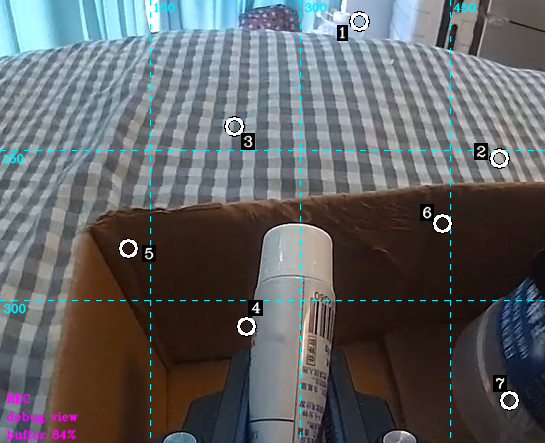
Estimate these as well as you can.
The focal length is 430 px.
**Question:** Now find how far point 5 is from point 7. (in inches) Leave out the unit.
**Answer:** 5.8

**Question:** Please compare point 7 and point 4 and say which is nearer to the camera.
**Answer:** point 7

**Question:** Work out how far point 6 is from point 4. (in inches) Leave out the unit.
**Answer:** 3.7

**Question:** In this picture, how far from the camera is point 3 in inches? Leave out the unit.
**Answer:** 13.0

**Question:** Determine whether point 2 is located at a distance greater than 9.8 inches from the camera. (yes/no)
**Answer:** Yes.

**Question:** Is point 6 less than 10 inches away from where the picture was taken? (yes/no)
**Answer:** Yes.

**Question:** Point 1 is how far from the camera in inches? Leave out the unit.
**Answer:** 75.0

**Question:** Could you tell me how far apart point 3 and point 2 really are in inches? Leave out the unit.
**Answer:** 8.7

